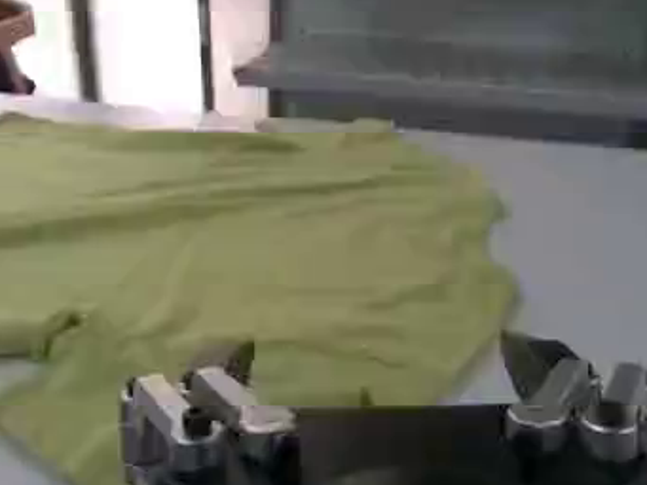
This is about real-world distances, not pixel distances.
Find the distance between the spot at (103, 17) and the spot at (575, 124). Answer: About 1.42 meters
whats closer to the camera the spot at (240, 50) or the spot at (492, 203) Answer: The spot at (492, 203)
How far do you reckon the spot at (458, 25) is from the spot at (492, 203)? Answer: About 1.11 meters
